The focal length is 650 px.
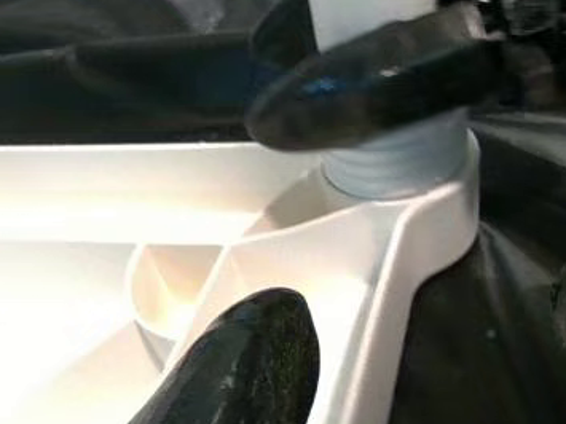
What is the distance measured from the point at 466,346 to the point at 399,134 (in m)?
0.07

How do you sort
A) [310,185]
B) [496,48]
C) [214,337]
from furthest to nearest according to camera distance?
[310,185] → [496,48] → [214,337]

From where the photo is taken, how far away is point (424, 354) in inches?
7.58

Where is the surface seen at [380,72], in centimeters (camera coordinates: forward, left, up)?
(15.9, -2.4, 3.4)

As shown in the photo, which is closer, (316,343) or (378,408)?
(316,343)

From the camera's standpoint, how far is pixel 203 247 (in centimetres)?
21.7

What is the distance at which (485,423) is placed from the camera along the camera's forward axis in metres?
0.17

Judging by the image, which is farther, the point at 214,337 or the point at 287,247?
the point at 287,247

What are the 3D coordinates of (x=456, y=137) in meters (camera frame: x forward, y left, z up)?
(0.192, -0.052, 0.022)

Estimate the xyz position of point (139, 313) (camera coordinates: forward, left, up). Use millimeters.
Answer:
(205, 43, -31)

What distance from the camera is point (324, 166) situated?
207mm

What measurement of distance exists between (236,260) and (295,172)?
0.04 m

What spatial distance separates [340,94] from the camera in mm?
164

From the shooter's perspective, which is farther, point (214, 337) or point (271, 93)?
point (271, 93)

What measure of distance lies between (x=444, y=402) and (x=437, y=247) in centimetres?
5.0

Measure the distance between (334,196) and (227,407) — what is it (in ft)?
0.47

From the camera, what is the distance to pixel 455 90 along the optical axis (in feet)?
0.53

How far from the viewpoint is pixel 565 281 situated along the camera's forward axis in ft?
0.32

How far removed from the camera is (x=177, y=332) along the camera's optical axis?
20.4 centimetres

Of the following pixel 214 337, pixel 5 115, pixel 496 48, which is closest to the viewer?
pixel 214 337

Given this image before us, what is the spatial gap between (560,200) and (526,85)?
77mm

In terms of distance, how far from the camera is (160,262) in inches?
8.67

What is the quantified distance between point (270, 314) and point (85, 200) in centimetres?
18.6
